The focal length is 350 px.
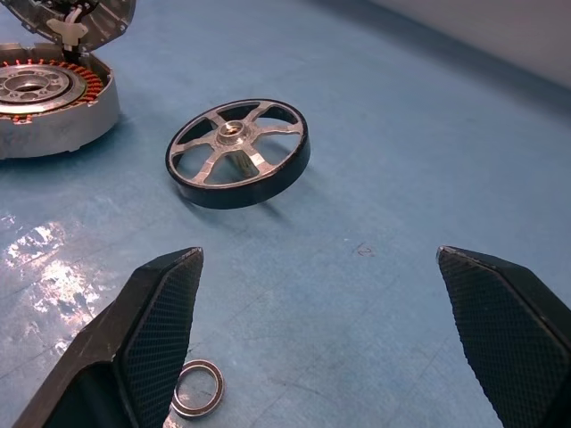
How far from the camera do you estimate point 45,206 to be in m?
0.189

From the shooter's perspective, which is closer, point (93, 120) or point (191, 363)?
point (191, 363)

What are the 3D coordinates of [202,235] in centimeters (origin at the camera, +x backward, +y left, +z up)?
(-18.9, 4.2, -1.1)

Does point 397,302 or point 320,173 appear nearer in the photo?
point 397,302

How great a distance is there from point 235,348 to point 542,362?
0.114 m

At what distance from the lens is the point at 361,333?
0.162m

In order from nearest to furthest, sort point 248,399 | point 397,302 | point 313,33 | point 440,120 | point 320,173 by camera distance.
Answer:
1. point 248,399
2. point 397,302
3. point 320,173
4. point 440,120
5. point 313,33

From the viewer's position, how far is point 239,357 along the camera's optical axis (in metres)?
0.148

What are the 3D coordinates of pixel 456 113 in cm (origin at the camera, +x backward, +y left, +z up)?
(-32.1, -16.2, 9.4)

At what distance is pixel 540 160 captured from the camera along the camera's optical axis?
0.287 m

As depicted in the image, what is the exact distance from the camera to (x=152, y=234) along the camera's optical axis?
7.31 inches

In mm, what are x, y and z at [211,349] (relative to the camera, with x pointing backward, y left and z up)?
(-148, 29, -57)

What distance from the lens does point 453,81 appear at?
1.202 feet

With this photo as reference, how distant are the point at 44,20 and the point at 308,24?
293mm

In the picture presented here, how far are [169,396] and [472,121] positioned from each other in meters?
0.333

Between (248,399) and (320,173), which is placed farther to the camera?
(320,173)

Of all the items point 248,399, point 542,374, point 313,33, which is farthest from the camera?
point 313,33

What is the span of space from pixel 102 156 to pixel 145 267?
169mm

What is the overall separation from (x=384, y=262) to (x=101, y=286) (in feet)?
0.469

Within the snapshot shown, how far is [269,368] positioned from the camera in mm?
146

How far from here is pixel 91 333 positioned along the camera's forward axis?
0.212 feet

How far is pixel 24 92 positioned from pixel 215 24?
9.42 inches

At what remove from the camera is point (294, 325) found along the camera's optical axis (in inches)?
6.34
